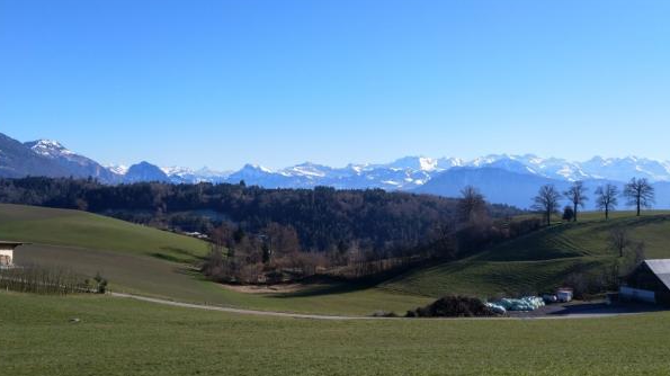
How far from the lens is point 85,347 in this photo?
79.6 feet

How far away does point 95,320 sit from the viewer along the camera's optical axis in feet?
113

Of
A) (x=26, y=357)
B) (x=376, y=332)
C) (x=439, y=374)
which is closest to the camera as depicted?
(x=439, y=374)

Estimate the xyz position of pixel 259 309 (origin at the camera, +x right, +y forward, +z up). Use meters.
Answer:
(-7.23, 57.38, -11.60)

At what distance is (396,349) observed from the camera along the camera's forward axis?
2506 cm

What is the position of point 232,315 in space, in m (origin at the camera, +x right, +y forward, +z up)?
(-7.28, 42.51, -9.08)

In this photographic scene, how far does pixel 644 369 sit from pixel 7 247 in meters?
65.2

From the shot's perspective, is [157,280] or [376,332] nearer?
[376,332]

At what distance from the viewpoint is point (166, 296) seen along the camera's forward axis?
59118mm

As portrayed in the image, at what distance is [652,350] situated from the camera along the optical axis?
24.3 m

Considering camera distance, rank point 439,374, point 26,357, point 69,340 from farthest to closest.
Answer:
1. point 69,340
2. point 26,357
3. point 439,374

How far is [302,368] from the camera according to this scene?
18808 millimetres

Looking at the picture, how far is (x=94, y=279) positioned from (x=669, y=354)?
5228 centimetres

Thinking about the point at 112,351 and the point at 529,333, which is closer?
the point at 112,351

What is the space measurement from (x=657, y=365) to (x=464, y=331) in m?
15.6

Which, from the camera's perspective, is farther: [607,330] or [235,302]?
[235,302]

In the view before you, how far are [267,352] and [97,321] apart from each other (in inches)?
605

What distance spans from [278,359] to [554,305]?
48.9m

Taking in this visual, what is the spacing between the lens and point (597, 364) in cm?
1984

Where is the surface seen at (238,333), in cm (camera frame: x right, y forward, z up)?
(-502, 3102, -756)

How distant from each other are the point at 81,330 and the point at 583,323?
104 ft

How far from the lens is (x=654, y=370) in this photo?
17067 mm

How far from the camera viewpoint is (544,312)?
56740 millimetres
